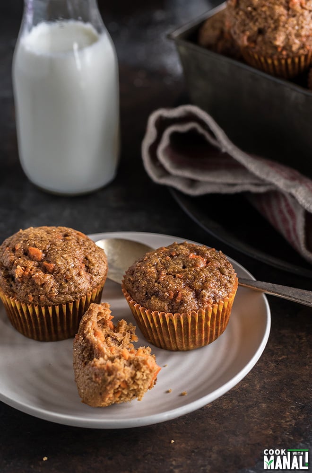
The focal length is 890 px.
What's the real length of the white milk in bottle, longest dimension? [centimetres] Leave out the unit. 13.2
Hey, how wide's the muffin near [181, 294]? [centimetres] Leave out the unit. 6.7
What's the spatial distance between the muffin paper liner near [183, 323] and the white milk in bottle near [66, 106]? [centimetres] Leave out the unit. 22.3
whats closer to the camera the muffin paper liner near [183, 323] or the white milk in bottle muffin paper liner
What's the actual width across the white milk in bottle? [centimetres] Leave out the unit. 7.8
